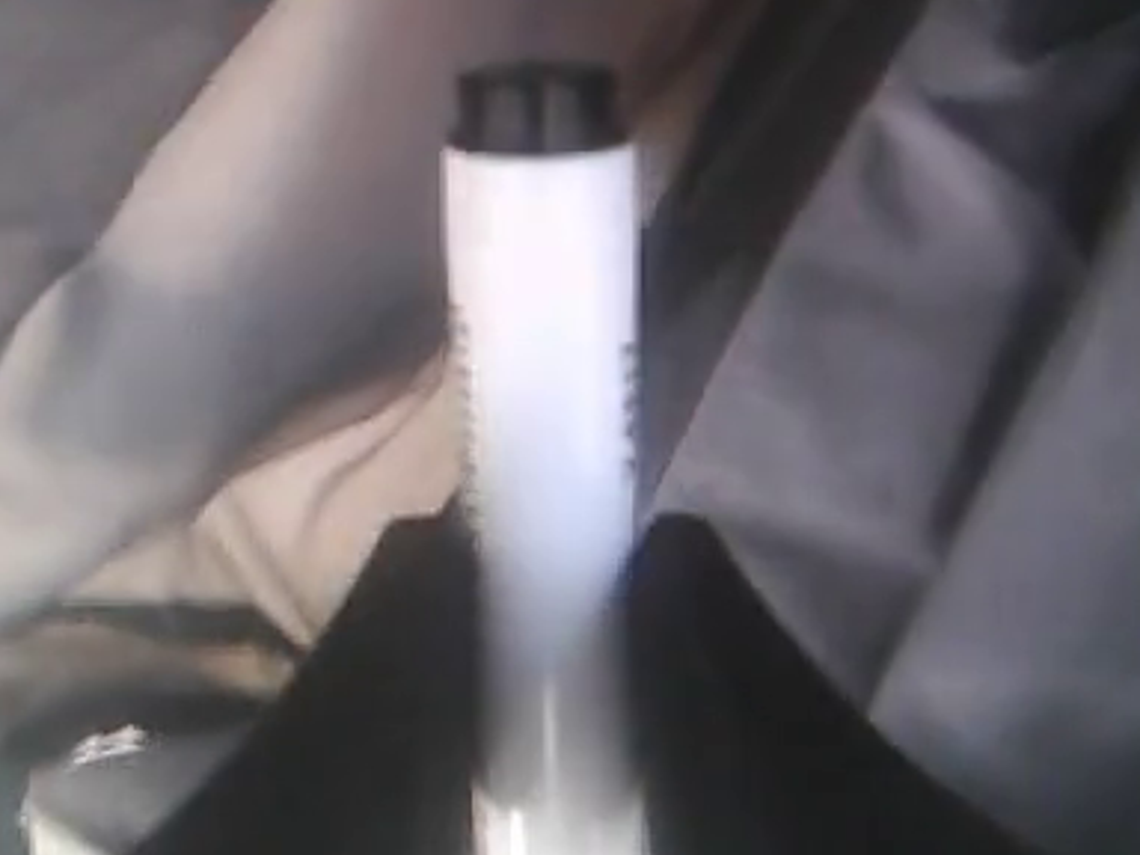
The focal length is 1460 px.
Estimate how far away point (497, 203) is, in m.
0.10
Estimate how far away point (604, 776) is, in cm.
11.1
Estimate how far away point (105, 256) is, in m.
0.21
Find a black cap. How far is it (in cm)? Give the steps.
Position in the image: (532, 108)
Edges: (455, 109), (618, 109)
Apparent size = 618 - 455 = 163 px
Actual size: about 1.2 cm
Distance = focal length * actual size / apparent size = 1460 * 1.2 / 163 = 10.7 cm
